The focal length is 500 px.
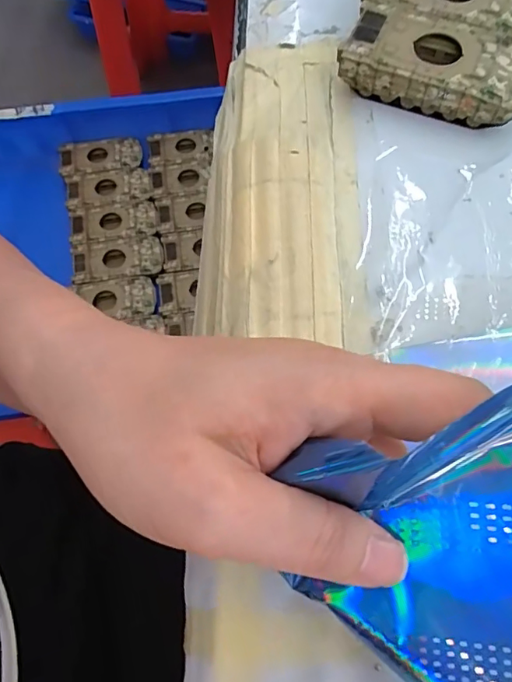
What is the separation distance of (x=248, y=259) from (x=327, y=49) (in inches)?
5.94

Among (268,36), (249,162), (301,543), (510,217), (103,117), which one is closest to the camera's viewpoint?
(301,543)

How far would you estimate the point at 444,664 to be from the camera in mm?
135

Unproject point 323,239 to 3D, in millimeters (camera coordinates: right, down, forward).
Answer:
(31, -47, 228)

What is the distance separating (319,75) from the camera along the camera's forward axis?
0.28 meters

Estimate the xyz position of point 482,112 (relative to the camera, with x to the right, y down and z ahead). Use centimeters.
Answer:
(11.2, -11.4, 24.1)

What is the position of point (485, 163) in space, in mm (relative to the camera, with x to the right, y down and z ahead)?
(117, -91, 248)

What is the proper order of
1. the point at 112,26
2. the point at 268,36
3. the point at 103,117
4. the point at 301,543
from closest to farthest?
the point at 301,543, the point at 268,36, the point at 103,117, the point at 112,26

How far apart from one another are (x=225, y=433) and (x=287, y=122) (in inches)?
7.61

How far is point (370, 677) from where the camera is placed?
0.17 meters

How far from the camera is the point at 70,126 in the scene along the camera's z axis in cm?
60.8

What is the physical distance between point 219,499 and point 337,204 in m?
0.17

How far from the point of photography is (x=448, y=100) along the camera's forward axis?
244mm

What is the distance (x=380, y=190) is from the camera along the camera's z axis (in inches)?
9.32

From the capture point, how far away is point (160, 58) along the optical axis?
1.39m

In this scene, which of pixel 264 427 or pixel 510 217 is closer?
pixel 264 427

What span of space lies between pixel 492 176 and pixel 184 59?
1352 mm

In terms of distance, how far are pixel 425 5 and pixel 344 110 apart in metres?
0.07

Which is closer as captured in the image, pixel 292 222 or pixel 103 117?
pixel 292 222

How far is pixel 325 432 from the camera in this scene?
128mm

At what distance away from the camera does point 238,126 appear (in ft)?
0.87

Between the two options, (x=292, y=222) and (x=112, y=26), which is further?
(x=112, y=26)

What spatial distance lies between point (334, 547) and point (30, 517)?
0.27 metres
